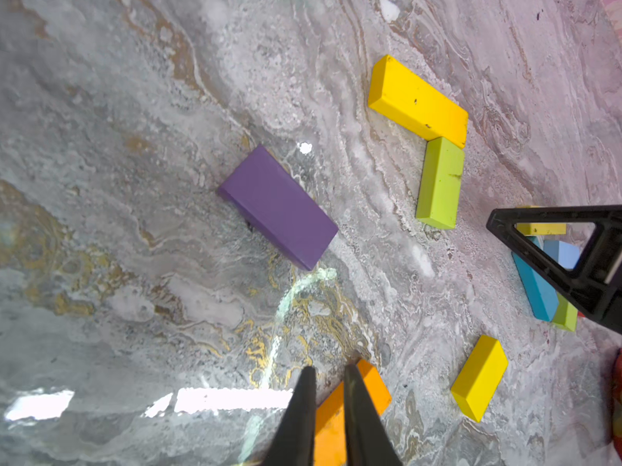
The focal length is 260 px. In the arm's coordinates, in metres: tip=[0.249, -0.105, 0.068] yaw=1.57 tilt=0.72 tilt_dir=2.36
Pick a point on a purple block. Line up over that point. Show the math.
Purple block: at (272, 201)
Going straight down, the gripper lands at: (274, 328)
Error right in the image: about -0.007 m
Error up in the image: about 0.065 m
Image right, in the arm's axes = (cos(yaw), sin(yaw)) = (cos(1.57), sin(1.57)) = (0.001, 1.000)
Image up, in the arm's axes = (-sin(yaw), cos(yaw)) = (-1.000, 0.001)
Move = error right * image right + error up * image up = -0.007 * (0.001, 1.000) + 0.065 * (-1.000, 0.001) = (-0.065, -0.007) m
Target = tip + move = (0.249, -0.105) + (-0.065, -0.007) = (0.184, -0.112) m
Length of the move = sqrt((-0.065)^2 + (-0.007)^2) = 0.065 m
Lined up already (within 0.02 m)? 0.065 >= 0.02, so no
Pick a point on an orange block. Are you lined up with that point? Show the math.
Orange block: at (329, 416)
Going straight down, the gripper lands at: (274, 328)
Error right in the image: about 0.027 m
Error up in the image: about -0.047 m
Image right, in the arm's axes = (cos(yaw), sin(yaw)) = (cos(1.57), sin(1.57)) = (0.001, 1.000)
Image up, in the arm's axes = (-sin(yaw), cos(yaw)) = (-1.000, 0.001)
Move = error right * image right + error up * image up = 0.027 * (0.001, 1.000) + (-0.047) * (-1.000, 0.001) = (0.047, 0.027) m
Target = tip + move = (0.249, -0.105) + (0.047, 0.027) = (0.296, -0.078) m
Length of the move = sqrt(0.047^2 + 0.027^2) = 0.054 m
Lined up (within 0.02 m)? 0.054 >= 0.02, so no
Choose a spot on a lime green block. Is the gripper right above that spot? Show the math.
Lime green block: at (440, 173)
Going straight down, the gripper lands at: (274, 328)
Error right in the image: about 0.122 m
Error up in the image: about 0.091 m
Image right, in the arm's axes = (cos(yaw), sin(yaw)) = (cos(1.57), sin(1.57)) = (0.001, 1.000)
Image up, in the arm's axes = (-sin(yaw), cos(yaw)) = (-1.000, 0.001)
Move = error right * image right + error up * image up = 0.122 * (0.001, 1.000) + 0.091 * (-1.000, 0.001) = (-0.091, 0.122) m
Target = tip + move = (0.249, -0.105) + (-0.091, 0.122) = (0.158, 0.017) m
Length of the move = sqrt((-0.091)^2 + 0.122^2) = 0.152 m
Lined up (within 0.02 m)? 0.152 >= 0.02, so no
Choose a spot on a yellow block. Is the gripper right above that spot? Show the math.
Yellow block: at (404, 98)
Going straight down, the gripper lands at: (274, 328)
Error right in the image: about 0.084 m
Error up in the image: about 0.135 m
Image right, in the arm's axes = (cos(yaw), sin(yaw)) = (cos(1.57), sin(1.57)) = (0.001, 1.000)
Image up, in the arm's axes = (-sin(yaw), cos(yaw)) = (-1.000, 0.001)
Move = error right * image right + error up * image up = 0.084 * (0.001, 1.000) + 0.135 * (-1.000, 0.001) = (-0.135, 0.084) m
Target = tip + move = (0.249, -0.105) + (-0.135, 0.084) = (0.114, -0.021) m
Length of the move = sqrt((-0.135)^2 + 0.084^2) = 0.159 m
Lined up (within 0.02 m)? 0.159 >= 0.02, so no
